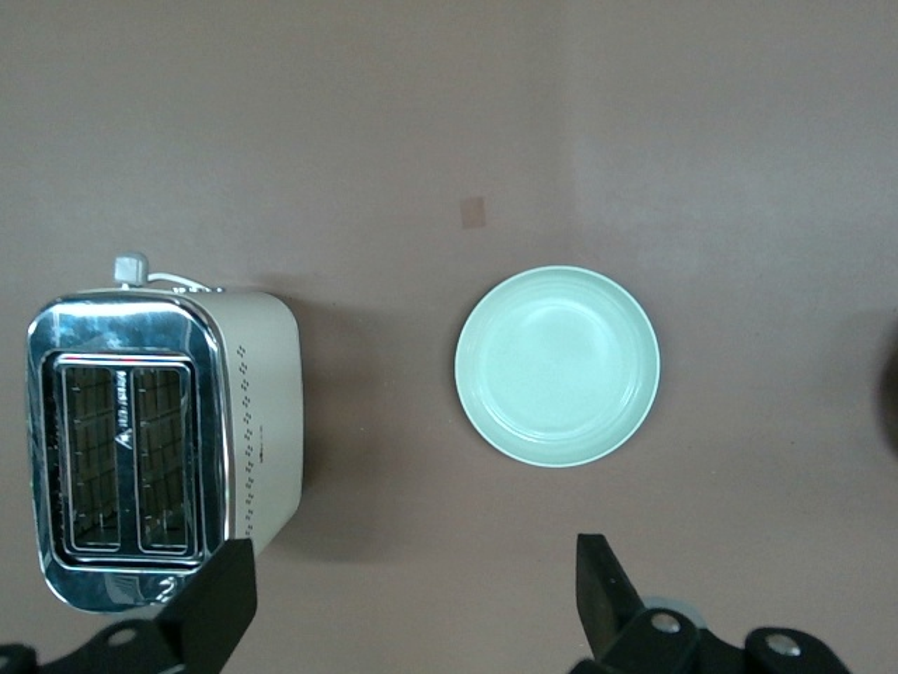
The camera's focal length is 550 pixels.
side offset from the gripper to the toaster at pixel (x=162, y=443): left: 8.3 in
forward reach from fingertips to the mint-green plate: 15.2 in
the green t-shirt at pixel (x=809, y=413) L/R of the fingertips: no green t-shirt in this image
